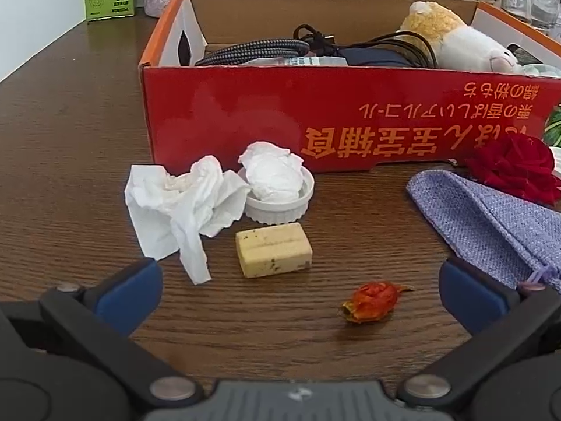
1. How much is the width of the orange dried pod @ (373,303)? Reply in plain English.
A gripper closing on the orange dried pod @ (373,303) needs an opening of about 2.4 centimeters.
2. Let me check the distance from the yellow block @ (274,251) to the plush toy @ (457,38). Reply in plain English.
The plush toy @ (457,38) lies at a distance from the yellow block @ (274,251) of about 25.6 centimeters.
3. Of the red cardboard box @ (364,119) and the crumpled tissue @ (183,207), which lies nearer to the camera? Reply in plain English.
Depth-wise, of the red cardboard box @ (364,119) and the crumpled tissue @ (183,207), the nearer is the crumpled tissue.
